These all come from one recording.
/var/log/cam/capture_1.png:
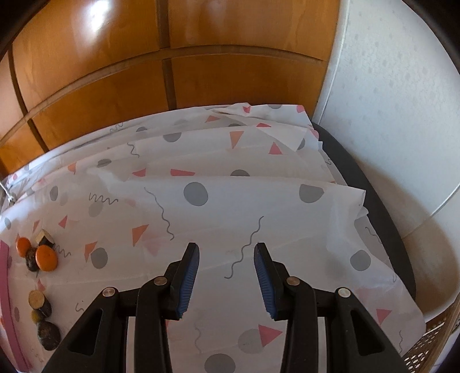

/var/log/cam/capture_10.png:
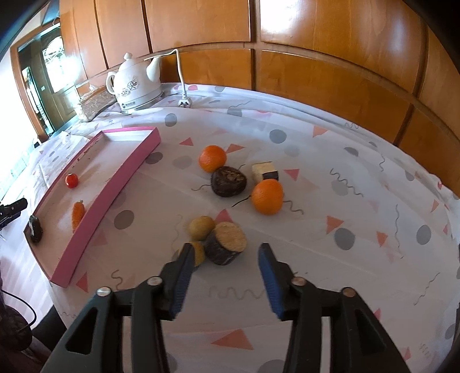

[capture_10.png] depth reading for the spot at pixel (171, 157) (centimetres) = 28
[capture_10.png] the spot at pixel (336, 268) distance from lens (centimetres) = 16
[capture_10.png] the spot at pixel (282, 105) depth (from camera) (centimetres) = 36
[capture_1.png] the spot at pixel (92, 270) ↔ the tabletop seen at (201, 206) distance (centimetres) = 18
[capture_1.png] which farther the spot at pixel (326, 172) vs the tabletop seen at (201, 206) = spot at pixel (326, 172)
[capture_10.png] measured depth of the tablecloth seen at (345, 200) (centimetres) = 21
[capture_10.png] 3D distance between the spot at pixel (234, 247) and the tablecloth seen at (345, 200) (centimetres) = 18
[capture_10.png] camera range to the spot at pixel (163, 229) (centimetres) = 20
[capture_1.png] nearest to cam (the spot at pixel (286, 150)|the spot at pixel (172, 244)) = spot at pixel (172, 244)
